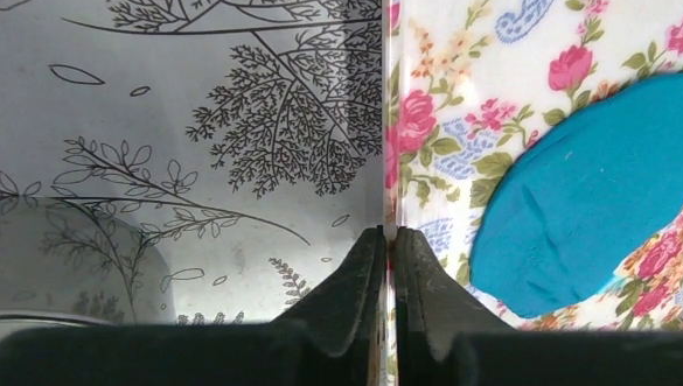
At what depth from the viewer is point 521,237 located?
175 millimetres

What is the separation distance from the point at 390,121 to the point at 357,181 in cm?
2.7

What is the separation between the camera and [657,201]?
19.3 cm

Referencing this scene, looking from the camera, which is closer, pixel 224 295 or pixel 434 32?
pixel 434 32

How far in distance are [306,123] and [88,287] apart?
0.059 m

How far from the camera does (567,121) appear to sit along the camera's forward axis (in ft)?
0.491

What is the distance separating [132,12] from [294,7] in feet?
0.103

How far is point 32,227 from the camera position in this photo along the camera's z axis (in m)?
0.112

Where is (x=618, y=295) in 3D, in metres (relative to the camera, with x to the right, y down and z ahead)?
(0.139, 0.052, 0.238)

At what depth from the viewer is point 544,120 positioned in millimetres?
148

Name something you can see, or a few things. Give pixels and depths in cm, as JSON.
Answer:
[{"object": "dough", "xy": [604, 191], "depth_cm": 17.6}]

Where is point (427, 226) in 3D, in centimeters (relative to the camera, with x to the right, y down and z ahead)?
(2.8, 1.1, 15.8)

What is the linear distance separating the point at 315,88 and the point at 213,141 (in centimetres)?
2.7

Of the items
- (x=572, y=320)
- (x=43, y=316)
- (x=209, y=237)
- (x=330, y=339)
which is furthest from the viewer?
(x=572, y=320)

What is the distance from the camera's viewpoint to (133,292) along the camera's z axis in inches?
4.65

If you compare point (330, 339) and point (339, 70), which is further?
point (339, 70)

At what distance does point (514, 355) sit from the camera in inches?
1.39

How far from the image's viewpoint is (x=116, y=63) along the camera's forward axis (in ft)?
0.341
